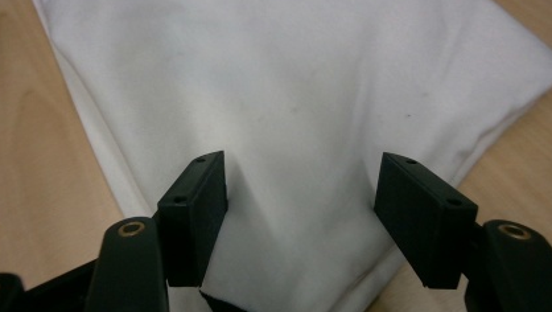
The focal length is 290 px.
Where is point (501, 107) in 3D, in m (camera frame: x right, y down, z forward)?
(0.090, -0.019, 0.113)

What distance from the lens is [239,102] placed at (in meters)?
0.14

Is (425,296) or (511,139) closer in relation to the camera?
(425,296)

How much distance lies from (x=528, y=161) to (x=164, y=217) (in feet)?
0.46

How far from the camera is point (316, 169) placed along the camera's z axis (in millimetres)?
117

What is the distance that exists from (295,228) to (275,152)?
0.04 metres

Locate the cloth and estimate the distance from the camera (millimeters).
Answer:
(293, 82), 147 millimeters

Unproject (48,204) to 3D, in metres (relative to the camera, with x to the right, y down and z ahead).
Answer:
(-0.107, 0.023, 0.134)

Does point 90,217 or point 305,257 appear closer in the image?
point 305,257

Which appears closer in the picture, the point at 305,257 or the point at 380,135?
the point at 305,257

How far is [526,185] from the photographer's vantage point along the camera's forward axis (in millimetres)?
113

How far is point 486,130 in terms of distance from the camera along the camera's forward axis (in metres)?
0.11

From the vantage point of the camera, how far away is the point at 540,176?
114 millimetres

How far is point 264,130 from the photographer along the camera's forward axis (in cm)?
13.1

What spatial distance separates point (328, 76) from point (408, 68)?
0.04 meters

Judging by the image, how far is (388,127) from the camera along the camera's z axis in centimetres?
12.4

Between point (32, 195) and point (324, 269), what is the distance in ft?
0.46

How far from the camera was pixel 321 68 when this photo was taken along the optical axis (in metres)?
0.15
